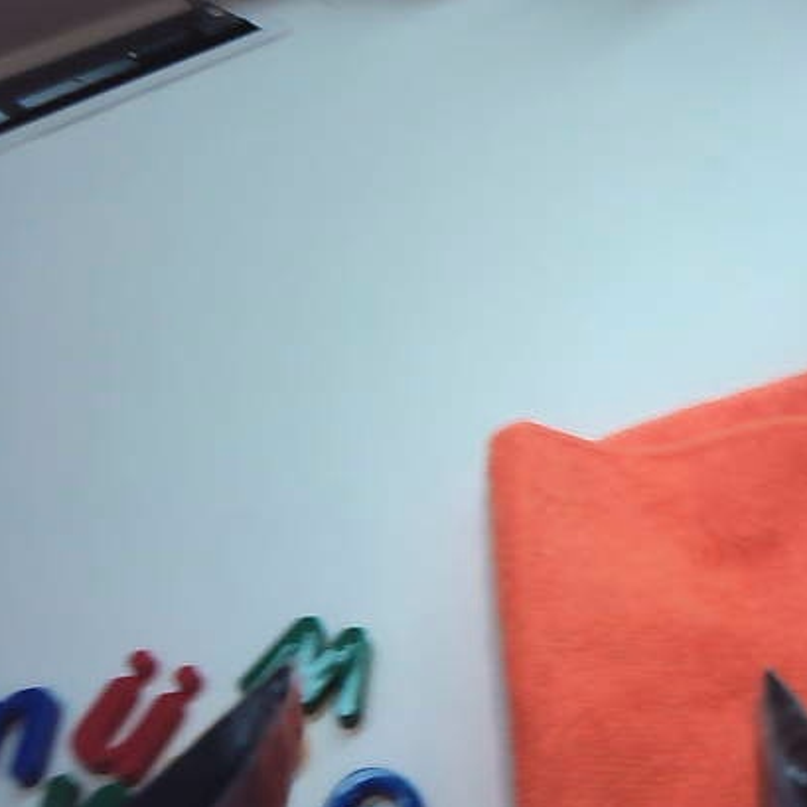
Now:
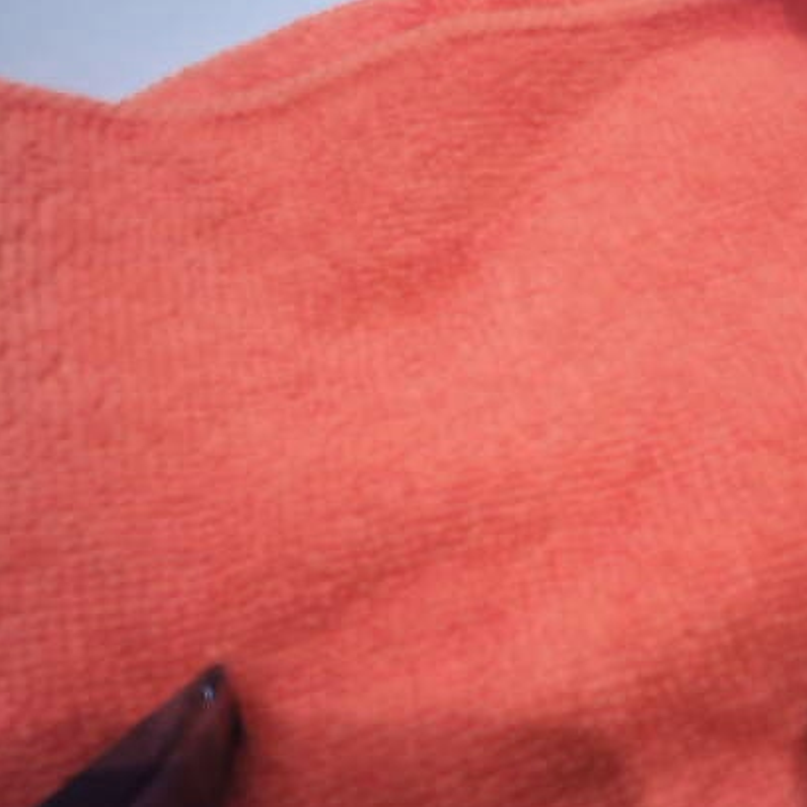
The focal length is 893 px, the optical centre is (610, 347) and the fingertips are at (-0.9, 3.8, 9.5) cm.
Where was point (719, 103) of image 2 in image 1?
out of view
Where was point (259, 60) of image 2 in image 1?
[665, 429]
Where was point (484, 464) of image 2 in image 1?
[797, 649]
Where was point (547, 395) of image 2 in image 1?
out of view
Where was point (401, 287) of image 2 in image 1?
[744, 551]
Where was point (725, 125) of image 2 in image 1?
out of view
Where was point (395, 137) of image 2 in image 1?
[739, 476]
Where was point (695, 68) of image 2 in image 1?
out of view
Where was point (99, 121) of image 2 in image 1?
[599, 456]
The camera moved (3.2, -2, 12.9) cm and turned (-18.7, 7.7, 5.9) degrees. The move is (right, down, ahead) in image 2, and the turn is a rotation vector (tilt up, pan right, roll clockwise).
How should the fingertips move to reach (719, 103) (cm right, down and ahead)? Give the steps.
Match in image 1: out of view, so can't triangulate
Depth by eye ≈ 13.9 cm
Right of the camera = (x - centre x) × depth / focal length = (719 - 610) × 13.9 / 893 = 1.7 cm
Down from the camera = (y - centre y) × depth / focal length = (103 - 347) × 13.9 / 893 = -3.8 cm
From the fingertips = (right, down, depth) - fingertips = (1.7, -3.8, 13.9) - (-0.9, 3.8, 9.5) = (2.6, -7.6, 4.4) cm
Between the fingers? no
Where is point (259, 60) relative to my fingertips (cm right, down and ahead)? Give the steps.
Match in image 1: (665, 429)
Lens distortion: small
Without the rotation = (665, 429) rotated by (18.7, -7.7, -5.9) degrees = (537, 133)
Parallax in x = 537 - 259 = 278 px
Pixels from centre = 537 - 610 = -73 px
Depth = (focal length × move right - pixels from centre × move ahead) / parallax = (893 × 3.2 - (-73) × 12.9) / 278 = (2857.6 - (-941.7)) / 278 = 3799.3 / 278 = 13.7 cm
Right of the camera = (x - centre x) × depth / focal length = (259 - 610) × 13.7 / 893 = -5.4 cm
Down from the camera = (y - centre y) × depth / focal length = (60 - 347) × 13.7 / 893 = -4.4 cm
From the fingertips = (right, down, depth) - fingertips = (-5.4, -4.4, 13.7) - (-0.9, 3.8, 9.5) = (-4.5, -8.2, 4.2) cm
Between the fingers? no
